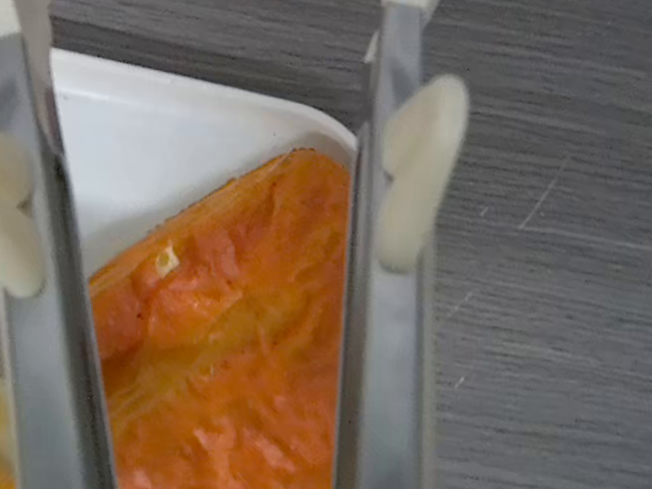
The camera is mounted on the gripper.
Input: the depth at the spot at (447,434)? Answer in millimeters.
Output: 224 mm
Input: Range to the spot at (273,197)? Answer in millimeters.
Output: 184 mm
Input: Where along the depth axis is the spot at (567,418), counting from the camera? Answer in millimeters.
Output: 232 mm
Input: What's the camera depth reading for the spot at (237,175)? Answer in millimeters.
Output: 201 mm
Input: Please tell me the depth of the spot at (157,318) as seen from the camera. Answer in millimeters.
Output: 177 mm
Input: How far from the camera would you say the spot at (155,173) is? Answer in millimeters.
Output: 195 mm
